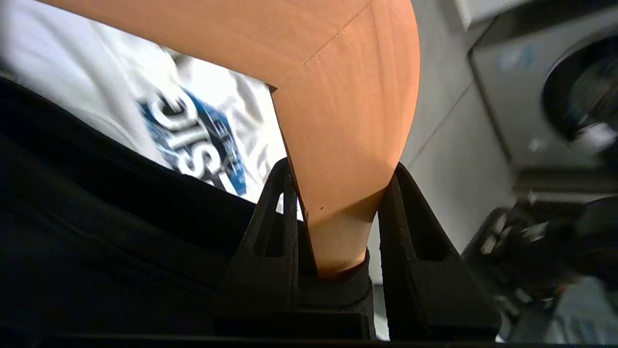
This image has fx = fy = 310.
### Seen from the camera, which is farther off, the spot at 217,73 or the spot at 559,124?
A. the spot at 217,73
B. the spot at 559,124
B

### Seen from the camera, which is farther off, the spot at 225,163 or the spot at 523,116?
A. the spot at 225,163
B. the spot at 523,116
B

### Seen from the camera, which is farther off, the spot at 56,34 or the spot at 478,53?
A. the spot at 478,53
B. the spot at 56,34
A

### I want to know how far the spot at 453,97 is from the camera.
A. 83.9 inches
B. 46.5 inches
B

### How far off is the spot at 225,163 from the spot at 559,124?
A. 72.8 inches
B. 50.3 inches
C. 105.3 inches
B

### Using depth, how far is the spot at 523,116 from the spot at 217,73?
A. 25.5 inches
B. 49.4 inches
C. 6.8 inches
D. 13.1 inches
B

